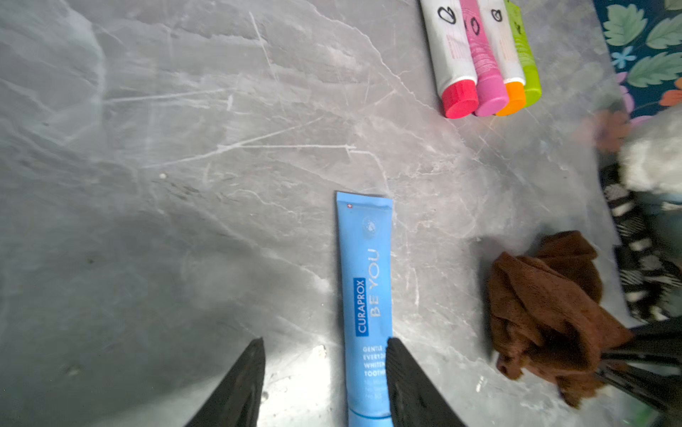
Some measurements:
1. How far are the fingers' ends from the blue toothpaste tube @ (366, 214)? Give it in metres. No need to be exact. Return JSON.
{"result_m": 0.09}
2. The brown cloth @ (552, 328) is to the right of the end effector, true? Return JSON.
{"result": true}
3. Please estimate how far the brown cloth @ (552, 328) lies ahead of the gripper tips along its pointing axis. Give it in metres. No need to be exact. Return JSON.
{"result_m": 0.06}
